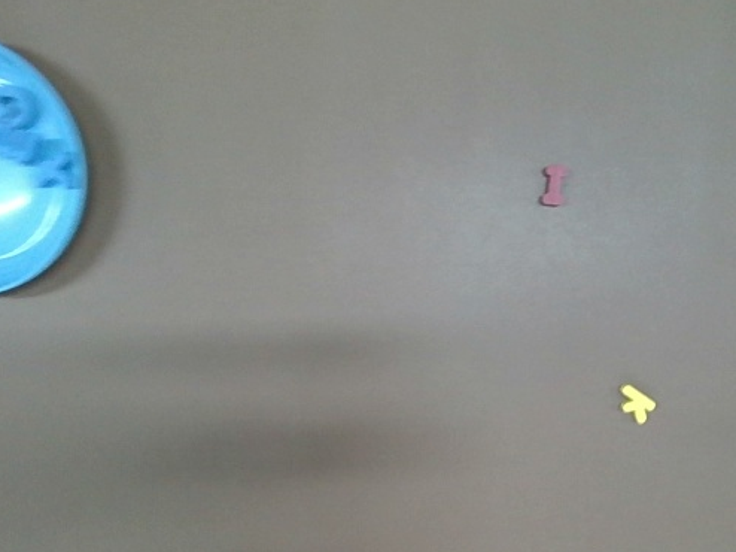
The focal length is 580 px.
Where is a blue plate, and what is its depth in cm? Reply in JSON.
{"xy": [23, 148], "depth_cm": 45.5}
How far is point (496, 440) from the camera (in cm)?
50.8
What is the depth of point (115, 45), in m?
0.45
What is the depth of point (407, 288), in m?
0.49
